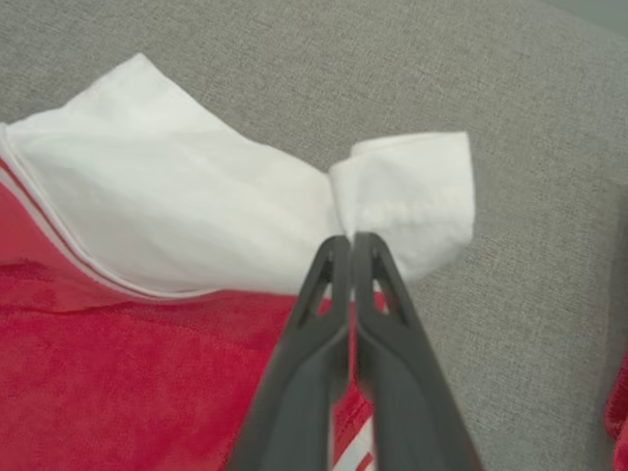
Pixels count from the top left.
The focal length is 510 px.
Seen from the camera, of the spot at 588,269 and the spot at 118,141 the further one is the spot at 588,269.
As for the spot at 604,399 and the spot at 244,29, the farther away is the spot at 244,29.
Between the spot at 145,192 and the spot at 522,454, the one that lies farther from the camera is the spot at 522,454.
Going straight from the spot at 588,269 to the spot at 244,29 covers 21.4 cm.
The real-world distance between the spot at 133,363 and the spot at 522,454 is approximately 16.7 cm.
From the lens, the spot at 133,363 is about 20.9 cm away.
